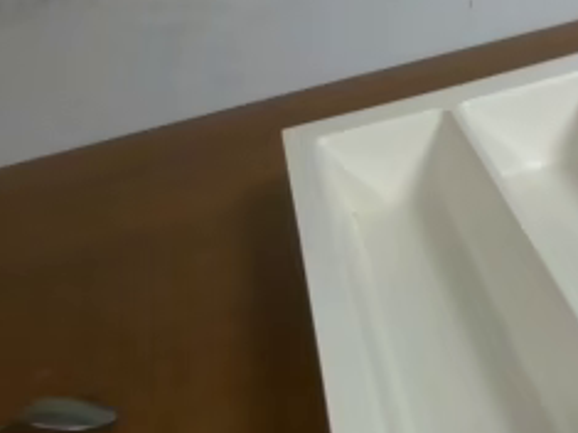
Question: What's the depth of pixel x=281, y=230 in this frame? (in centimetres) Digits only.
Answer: 45.3

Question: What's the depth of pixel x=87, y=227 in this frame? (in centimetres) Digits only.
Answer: 51.0

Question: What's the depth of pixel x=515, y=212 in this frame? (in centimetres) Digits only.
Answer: 33.0

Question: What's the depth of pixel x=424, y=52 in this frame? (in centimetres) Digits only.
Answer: 60.5

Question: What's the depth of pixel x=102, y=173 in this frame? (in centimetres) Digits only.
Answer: 57.2

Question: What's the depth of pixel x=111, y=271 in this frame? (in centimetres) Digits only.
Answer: 46.0

